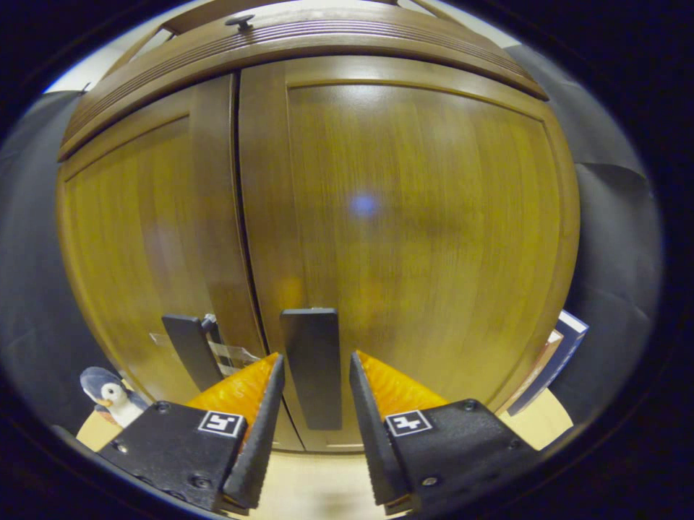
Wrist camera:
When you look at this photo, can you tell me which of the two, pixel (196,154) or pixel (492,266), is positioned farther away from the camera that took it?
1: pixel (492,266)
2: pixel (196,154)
1

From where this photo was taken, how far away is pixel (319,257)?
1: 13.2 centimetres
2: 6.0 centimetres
1

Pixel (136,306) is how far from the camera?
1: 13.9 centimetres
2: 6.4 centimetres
1

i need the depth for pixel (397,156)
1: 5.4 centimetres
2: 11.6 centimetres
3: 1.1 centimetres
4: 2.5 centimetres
2

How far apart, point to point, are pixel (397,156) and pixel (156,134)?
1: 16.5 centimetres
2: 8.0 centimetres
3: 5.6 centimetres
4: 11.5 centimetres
1

